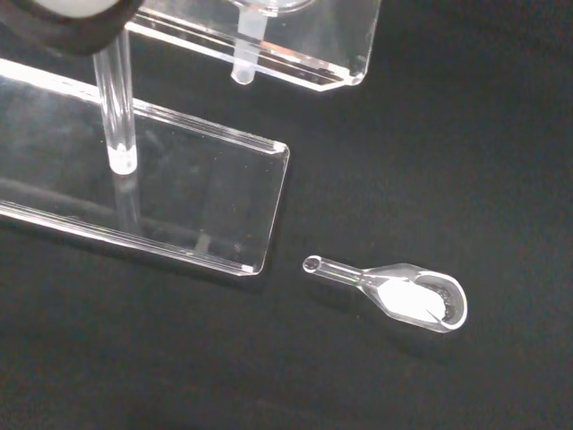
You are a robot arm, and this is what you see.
Need depth of the funnel stem at <243, 55> from the camera. (Unit: cm) -> 17.7
depth from camera for pixel <447, 374>
(Unit: cm) -> 34.0
How far does the camera sit from the scoop at <397, 293>? (Unit: cm) -> 34.5
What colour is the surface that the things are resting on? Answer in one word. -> Black
whats closer to the camera pixel <377, 173> or pixel <412, 382> -> pixel <412, 382>
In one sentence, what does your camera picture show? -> It shows a clear scoop-like piece holding something white, lying on a dark surface beside transparent plastic stands with stems hanging over them.
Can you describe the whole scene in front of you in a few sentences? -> A small clear scoop-shaped piece with a narrow tubular handle lies on a dark surface, with something white in its bowl. To the left and at the top are two clear plastic plates or trays, with a transparent tube above one and a whitish stem by the other. A dark rounded object with a pale centre is partly visible at the top left.
